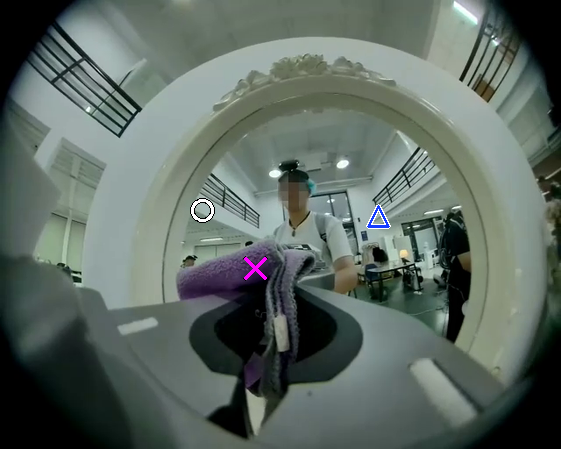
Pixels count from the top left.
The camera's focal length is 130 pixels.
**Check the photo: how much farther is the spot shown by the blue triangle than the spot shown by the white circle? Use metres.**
Estimated 2.14 m.

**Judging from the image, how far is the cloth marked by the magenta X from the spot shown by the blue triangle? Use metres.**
About 6.89 m.

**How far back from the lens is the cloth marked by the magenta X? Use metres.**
That's 0.09 m.

